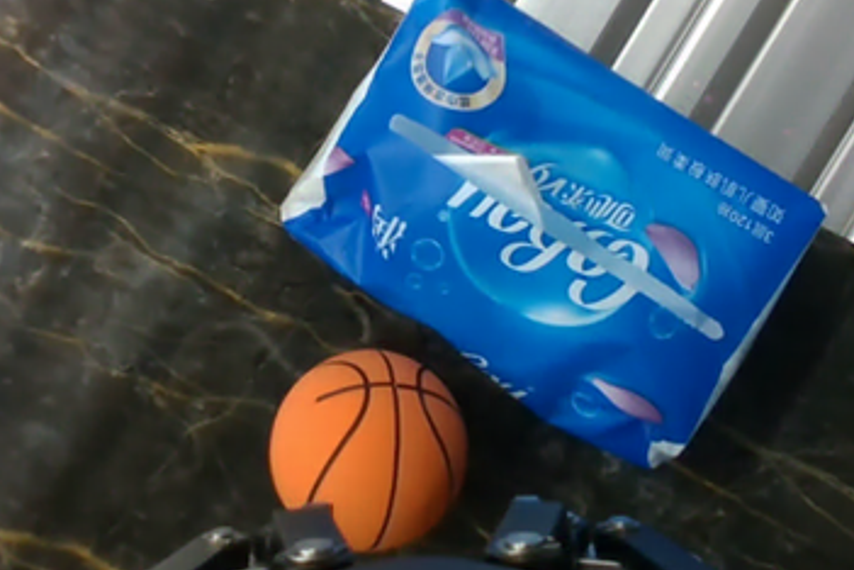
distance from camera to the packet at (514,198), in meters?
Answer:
0.313 meters.
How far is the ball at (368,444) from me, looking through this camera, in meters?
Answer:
0.312 meters, roughly.
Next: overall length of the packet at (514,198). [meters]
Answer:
0.137 meters or so.
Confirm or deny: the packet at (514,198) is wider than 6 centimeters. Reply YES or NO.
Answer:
YES
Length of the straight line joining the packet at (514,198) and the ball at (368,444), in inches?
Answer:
I'd say 3.2 inches.
